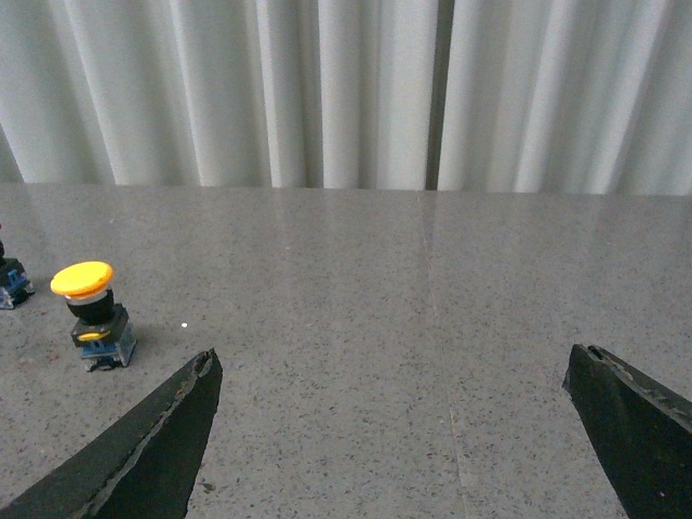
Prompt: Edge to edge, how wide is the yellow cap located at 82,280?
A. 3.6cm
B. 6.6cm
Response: A

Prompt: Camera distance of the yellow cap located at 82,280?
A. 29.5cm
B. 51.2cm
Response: A

